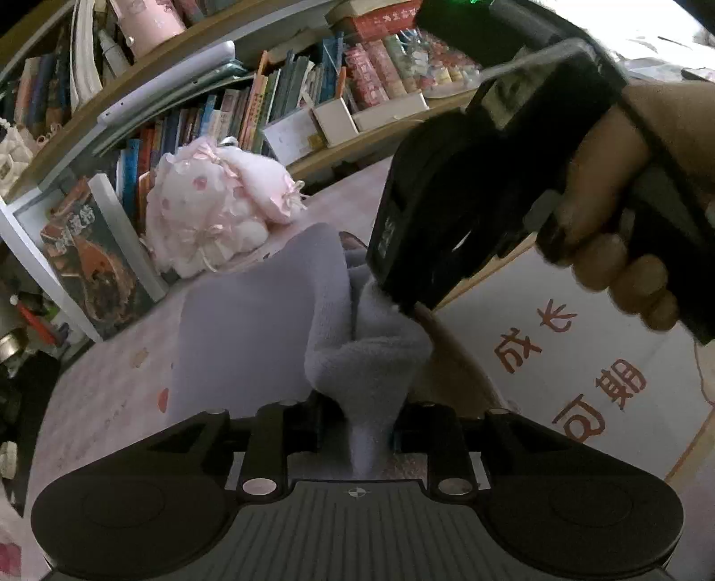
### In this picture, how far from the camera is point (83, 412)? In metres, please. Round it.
Depth: 0.34 metres.

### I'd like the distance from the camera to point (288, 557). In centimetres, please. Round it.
Roughly 4 centimetres.

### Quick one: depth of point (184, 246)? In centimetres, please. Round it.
40 centimetres, roughly.

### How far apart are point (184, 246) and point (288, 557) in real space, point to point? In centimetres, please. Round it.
Approximately 44 centimetres.

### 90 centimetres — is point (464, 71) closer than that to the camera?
Yes

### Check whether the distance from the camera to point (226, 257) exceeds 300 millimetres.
Yes

